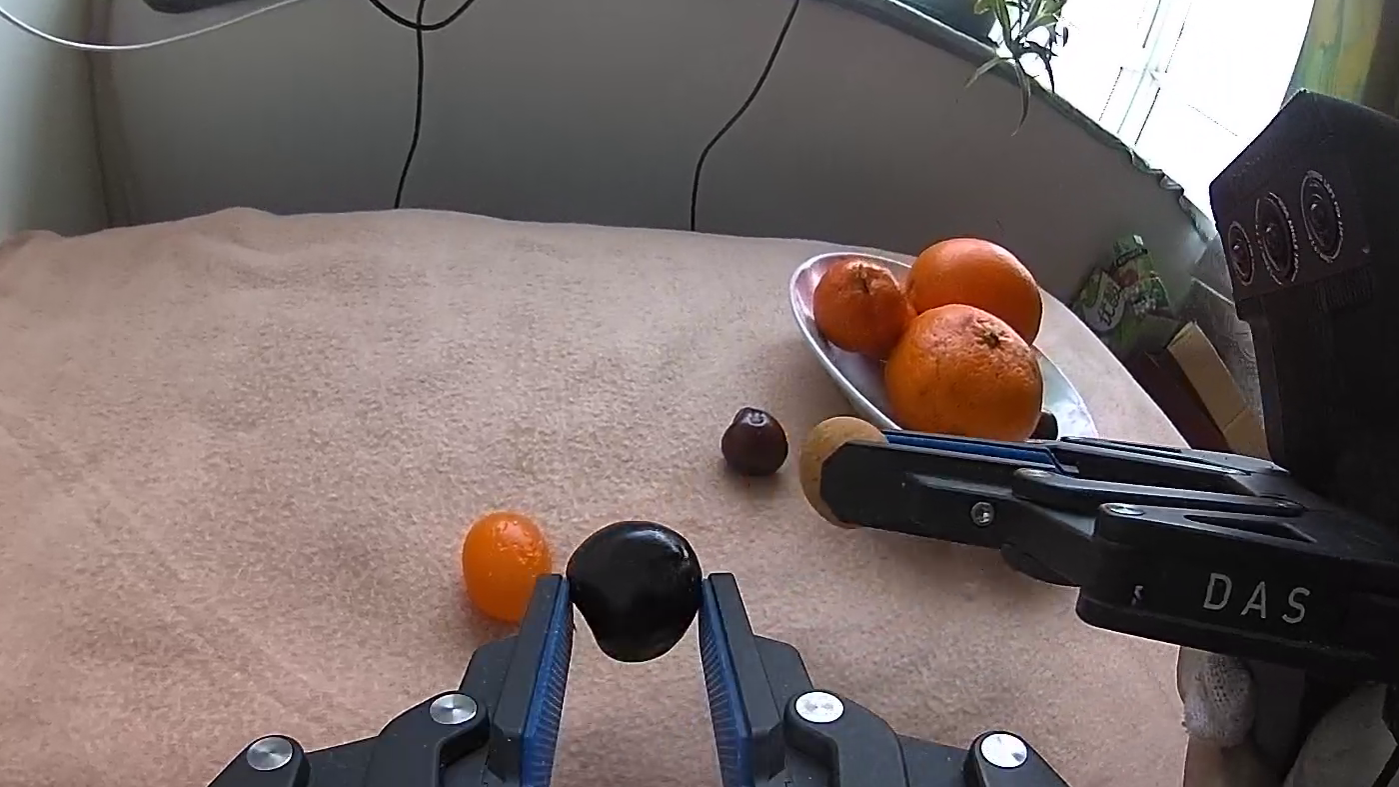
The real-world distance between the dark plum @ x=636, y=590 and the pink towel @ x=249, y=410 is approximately 16 cm.
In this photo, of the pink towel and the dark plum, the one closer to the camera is the dark plum.
